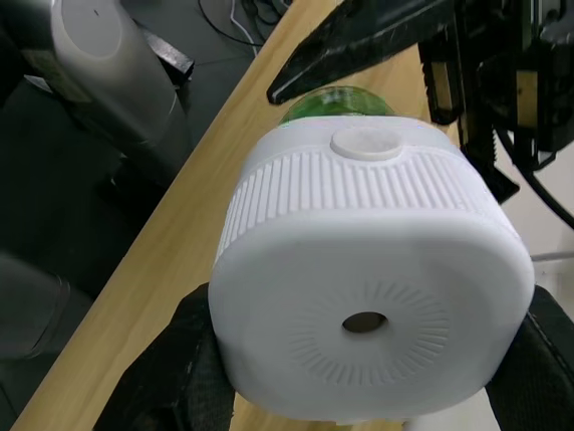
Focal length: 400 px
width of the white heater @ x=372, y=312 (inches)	2
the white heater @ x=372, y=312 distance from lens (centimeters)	7
